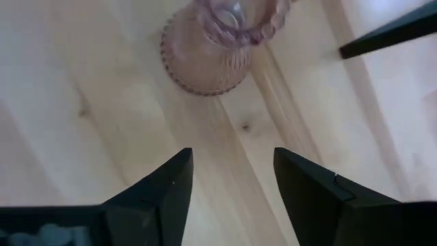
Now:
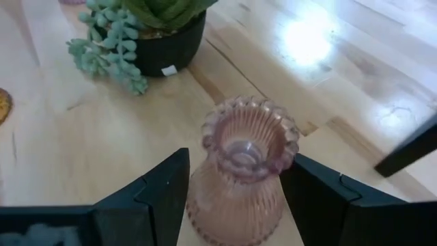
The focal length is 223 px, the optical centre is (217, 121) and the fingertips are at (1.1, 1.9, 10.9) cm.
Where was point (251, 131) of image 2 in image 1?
out of view
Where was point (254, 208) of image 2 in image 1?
[225, 66]
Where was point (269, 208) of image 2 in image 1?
[238, 69]
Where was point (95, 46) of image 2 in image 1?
out of view
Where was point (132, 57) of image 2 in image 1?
out of view
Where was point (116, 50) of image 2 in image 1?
out of view
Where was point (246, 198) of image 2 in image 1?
[221, 57]
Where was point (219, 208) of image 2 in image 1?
[194, 60]
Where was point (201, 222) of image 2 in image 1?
[174, 68]
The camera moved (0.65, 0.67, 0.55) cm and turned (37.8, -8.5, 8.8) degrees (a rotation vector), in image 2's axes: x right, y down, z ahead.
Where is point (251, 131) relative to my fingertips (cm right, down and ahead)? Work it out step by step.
Match in image 1: out of view, so can't triangulate
Depth ≈ 9.9 cm
Right of the camera = (x - centre x) × depth / focal length = (251 - 217) × 9.9 / 223 = 1.5 cm
Down from the camera = (y - centre y) × depth / focal length = (131 - 121) × 9.9 / 223 = 0.4 cm
Offset = (right, down, depth) - fingertips = (1.5, 0.4, 9.9) - (1.1, 1.9, 10.9) = (0.4, -1.5, -1.0) cm
If I closed now, would that point be between the fingertips? maybe
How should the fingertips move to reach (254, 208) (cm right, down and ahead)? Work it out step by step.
Match in image 1: (225, 66)
Lens distortion: small
With the camera's turn undone = (225, 66) rotated by (-37.8, 8.5, -8.8) degrees = (264, 216)
Parallax in x = 264 - 254 = 10 px
Pixels from centre = 264 - 217 = 47 px
Depth = (focal length × move right - pixels from centre × move ahead) / parallax = (223 × 0.65 - 47 × 0.55) / 10 = (144.95 - 25.85) / 10 = 119.1 / 10 = 11.9 cm
Right of the camera = (x - centre x) × depth / focal length = (254 - 217) × 11.9 / 223 = 2.0 cm
Down from the camera = (y - centre y) × depth / focal length = (208 - 121) × 11.9 / 223 = 4.6 cm
Offset = (right, down, depth) - fingertips = (2.0, 4.6, 11.9) - (1.1, 1.9, 10.9) = (0.9, 2.7, 1.0) cm
If I closed now, would that point be between the fingertips? no
